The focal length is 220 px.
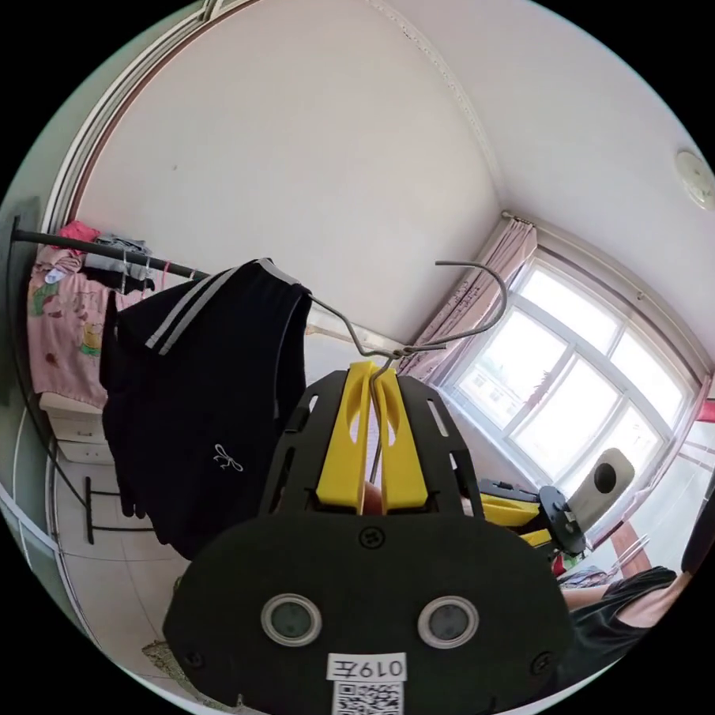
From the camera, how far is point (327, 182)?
3.123ft

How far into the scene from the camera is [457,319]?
1.82 m

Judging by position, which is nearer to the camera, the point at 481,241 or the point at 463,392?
the point at 481,241

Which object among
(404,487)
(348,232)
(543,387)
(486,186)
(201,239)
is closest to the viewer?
(404,487)

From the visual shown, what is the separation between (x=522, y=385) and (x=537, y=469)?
893mm

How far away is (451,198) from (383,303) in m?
1.01

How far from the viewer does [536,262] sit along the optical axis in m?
1.84

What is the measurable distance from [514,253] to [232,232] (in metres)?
2.31

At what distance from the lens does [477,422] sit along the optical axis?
2072 millimetres

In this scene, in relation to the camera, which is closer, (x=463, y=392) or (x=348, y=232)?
(x=348, y=232)

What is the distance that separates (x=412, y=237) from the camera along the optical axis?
4.725ft

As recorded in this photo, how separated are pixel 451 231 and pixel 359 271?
0.91 meters

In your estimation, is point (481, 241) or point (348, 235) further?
point (481, 241)

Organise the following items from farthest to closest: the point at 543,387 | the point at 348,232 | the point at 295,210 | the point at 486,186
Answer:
the point at 543,387 → the point at 486,186 → the point at 348,232 → the point at 295,210

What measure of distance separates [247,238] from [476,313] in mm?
1741

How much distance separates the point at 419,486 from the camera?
62 millimetres

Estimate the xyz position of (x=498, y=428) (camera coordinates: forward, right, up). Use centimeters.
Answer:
(195.7, 147.1, -73.0)

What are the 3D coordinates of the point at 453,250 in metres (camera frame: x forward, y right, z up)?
(1.719, 0.837, 0.951)

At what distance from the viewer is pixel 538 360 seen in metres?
1.82

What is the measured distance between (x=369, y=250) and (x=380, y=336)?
0.75m

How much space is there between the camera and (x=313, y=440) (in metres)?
0.08

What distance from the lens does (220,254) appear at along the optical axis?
91.2 centimetres

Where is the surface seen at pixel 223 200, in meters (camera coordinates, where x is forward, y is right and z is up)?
(0.765, -0.614, 0.721)
